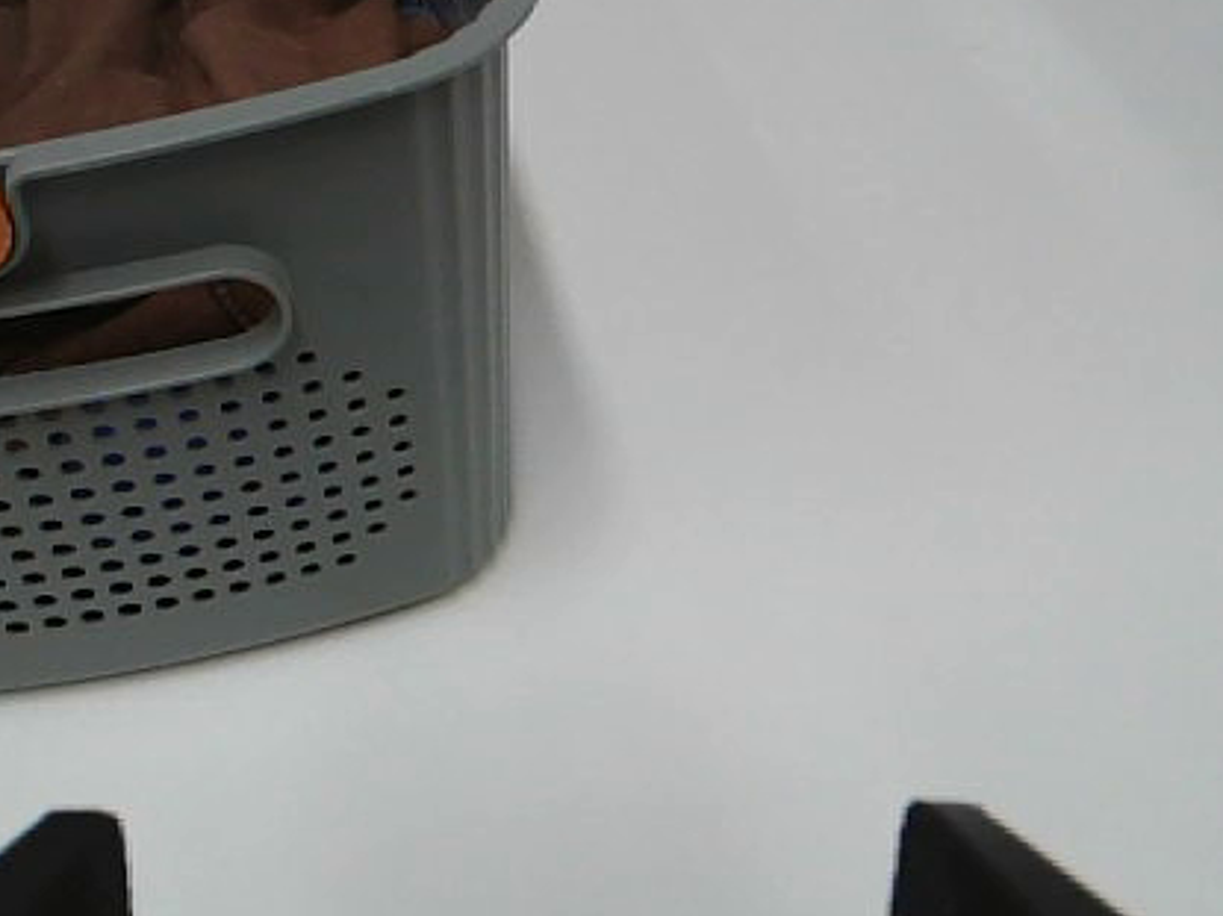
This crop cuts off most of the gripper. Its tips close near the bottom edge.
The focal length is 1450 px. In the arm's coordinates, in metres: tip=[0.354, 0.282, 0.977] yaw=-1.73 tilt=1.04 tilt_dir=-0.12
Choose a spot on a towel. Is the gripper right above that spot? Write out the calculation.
Towel: at (160, 19)
Spot straight below the gripper: below the image
Gap right in the image ≈ -0.124 m
Gap up in the image ≈ 0.394 m
Image right, in the arm's axes = (cos(yaw), sin(yaw)) = (cos(-1.73), sin(-1.73)) = (-0.159, -0.987)
Image up, in the arm's axes = (-sin(yaw), cos(yaw)) = (0.987, -0.159)
Move = gap right × image right + gap up × image up = -0.124 × (-0.159, -0.987) + 0.394 × (0.987, -0.159) = (0.409, 0.060) m
Goal = tip + move = (0.354, 0.282) + (0.409, 0.060) = (0.763, 0.342) m
Distance to move = √(0.409² + 0.060²) = 0.413 m
Lined up (within 0.02 m)? 0.413 ≥ 0.02, so no
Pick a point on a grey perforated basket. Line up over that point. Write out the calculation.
Grey perforated basket: at (160, 505)
Spot straight below the gripper: below the image
Gap right in the image ≈ -0.096 m
Gap up in the image ≈ 0.189 m
Image right, in the arm's axes = (cos(yaw), sin(yaw)) = (cos(-1.73), sin(-1.73)) = (-0.159, -0.987)
Image up, in the arm's axes = (-sin(yaw), cos(yaw)) = (0.987, -0.159)
Move = gap right × image right + gap up × image up = -0.096 × (-0.159, -0.987) + 0.189 × (0.987, -0.159) = (0.202, 0.065) m
Goal = tip + move = (0.354, 0.282) + (0.202, 0.065) = (0.556, 0.347) m
Distance to move = √(0.202² + 0.065²) = 0.212 m
Lined up to begin with (within 0.02 m)? 0.212 ≥ 0.02, so no
